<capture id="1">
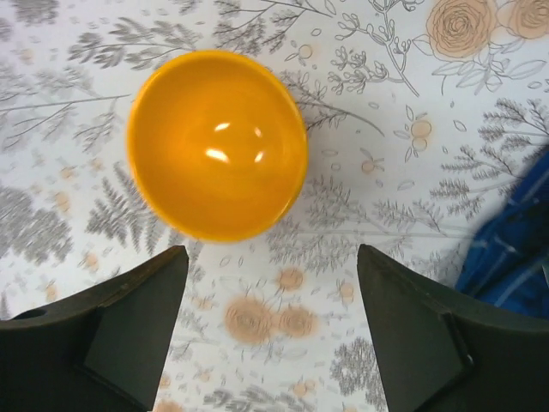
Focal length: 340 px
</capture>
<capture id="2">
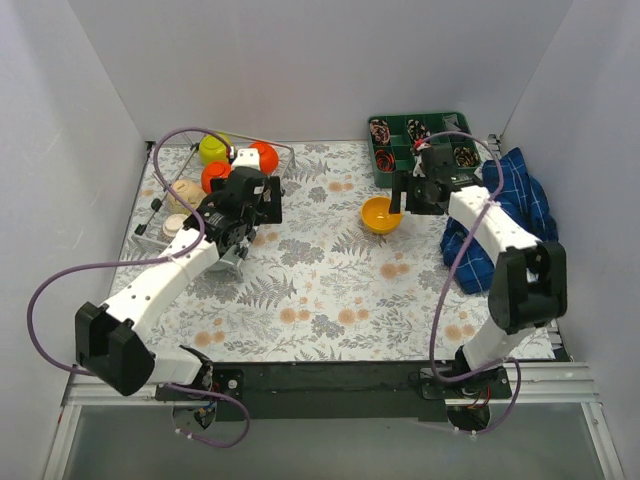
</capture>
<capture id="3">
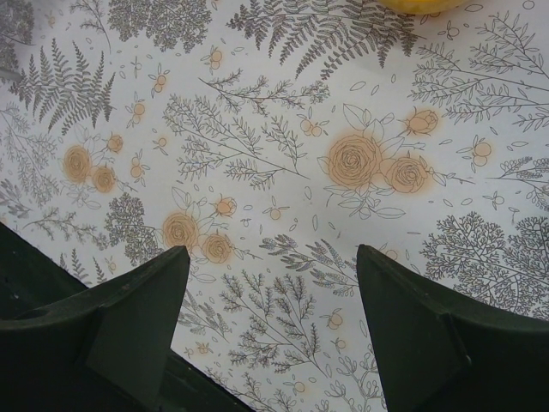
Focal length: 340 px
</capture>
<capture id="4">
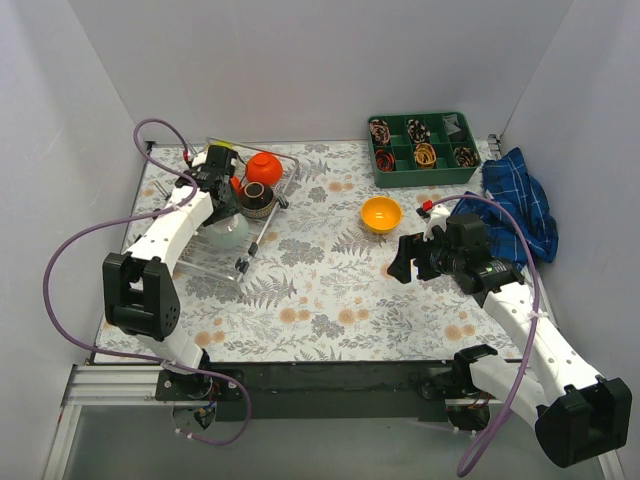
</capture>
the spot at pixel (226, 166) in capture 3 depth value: 29.8 cm.
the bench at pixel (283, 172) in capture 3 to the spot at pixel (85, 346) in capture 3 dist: 22.4 cm.
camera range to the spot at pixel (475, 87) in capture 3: 23.1 cm.
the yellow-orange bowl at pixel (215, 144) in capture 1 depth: 23.8 cm.
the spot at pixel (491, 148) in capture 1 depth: 21.9 cm.
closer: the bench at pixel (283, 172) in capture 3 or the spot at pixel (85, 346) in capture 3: The spot at pixel (85, 346) in capture 3.
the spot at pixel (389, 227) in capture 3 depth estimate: 25.4 cm.
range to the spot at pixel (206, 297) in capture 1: 28.9 cm.
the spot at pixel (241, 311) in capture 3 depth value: 29.9 cm.
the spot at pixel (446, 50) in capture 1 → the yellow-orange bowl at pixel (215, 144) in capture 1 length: 16.2 cm.
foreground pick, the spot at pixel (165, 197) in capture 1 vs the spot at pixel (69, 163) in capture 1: The spot at pixel (165, 197) in capture 1.
